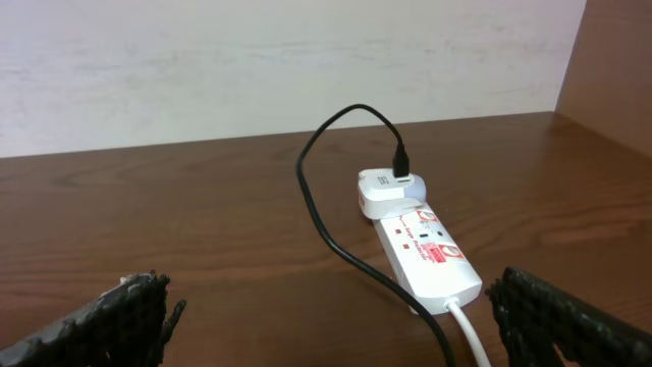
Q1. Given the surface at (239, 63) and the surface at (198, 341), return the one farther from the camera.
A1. surface at (239, 63)

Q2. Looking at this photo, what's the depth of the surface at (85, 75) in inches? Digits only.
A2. 20.8

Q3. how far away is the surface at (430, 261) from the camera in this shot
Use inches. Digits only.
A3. 11.5

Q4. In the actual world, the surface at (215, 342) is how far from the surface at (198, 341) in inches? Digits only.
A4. 0.6

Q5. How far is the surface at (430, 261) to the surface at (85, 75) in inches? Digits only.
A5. 23.1

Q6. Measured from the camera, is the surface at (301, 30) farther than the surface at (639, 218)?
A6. Yes

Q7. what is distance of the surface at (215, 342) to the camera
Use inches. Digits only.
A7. 10.4

